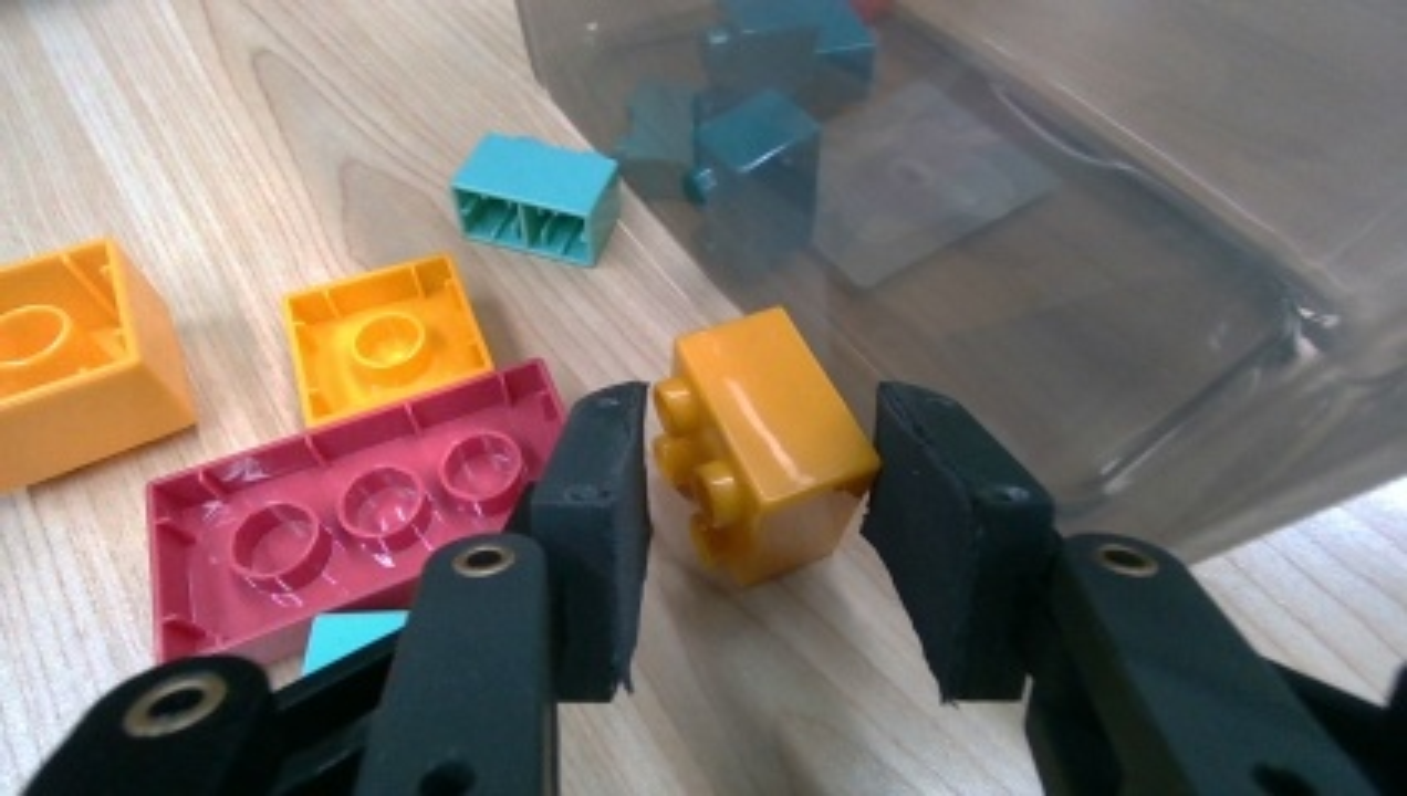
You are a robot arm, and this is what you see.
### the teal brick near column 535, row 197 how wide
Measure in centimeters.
roughly 2.4 cm

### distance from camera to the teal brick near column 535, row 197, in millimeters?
roughly 150 mm

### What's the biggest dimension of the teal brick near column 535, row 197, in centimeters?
roughly 3.6 cm

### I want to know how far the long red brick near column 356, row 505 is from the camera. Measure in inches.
roughly 4.6 in

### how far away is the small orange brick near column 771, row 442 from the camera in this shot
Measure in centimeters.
roughly 8.6 cm

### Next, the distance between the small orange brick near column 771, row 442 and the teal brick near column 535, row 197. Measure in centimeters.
roughly 9.0 cm

